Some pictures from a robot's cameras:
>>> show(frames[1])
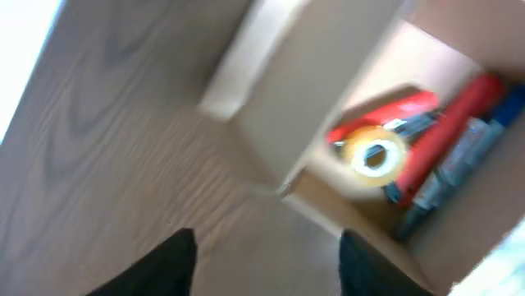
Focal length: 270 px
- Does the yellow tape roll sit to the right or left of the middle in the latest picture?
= right
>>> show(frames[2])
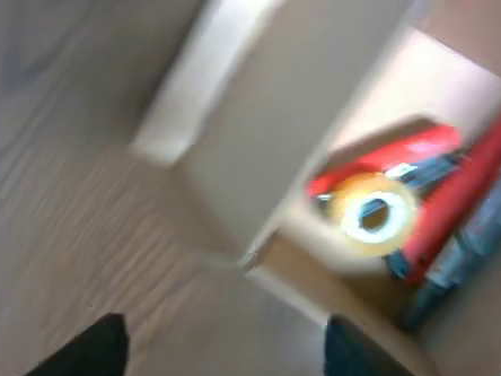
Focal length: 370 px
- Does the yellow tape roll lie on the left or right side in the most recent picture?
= right
